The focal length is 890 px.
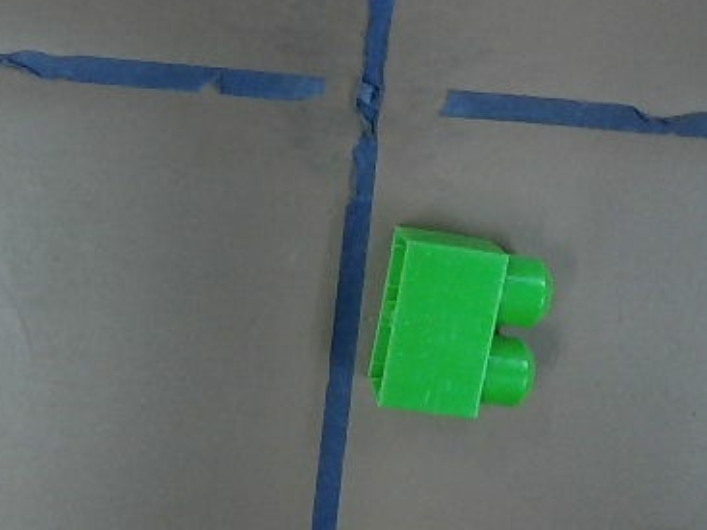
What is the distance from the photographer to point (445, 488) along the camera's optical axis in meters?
0.375

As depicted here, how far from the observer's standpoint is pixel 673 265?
36.0 centimetres

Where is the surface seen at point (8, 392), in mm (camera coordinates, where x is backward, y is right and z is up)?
(-353, -138, -51)

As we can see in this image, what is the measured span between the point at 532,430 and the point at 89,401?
0.180 m

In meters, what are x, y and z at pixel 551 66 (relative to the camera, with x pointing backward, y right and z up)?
(-0.340, 0.075, 0.076)

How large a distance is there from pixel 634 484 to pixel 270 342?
163 millimetres

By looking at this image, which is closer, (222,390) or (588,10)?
(588,10)

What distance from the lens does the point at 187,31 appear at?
0.328m

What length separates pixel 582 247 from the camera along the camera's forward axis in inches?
14.05

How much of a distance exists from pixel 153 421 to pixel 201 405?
21 mm

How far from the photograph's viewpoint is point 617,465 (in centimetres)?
37.7

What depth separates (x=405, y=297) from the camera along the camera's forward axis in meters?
0.322

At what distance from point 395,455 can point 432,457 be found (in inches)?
0.59

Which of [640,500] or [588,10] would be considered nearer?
[588,10]

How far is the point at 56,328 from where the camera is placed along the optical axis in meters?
0.349

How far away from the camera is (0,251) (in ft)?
1.118

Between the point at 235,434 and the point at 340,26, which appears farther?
the point at 235,434

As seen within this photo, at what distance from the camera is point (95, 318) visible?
1.145 ft

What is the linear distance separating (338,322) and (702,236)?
148 mm

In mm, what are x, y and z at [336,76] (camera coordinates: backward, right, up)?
(-336, -7, 72)

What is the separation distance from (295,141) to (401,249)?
0.058m
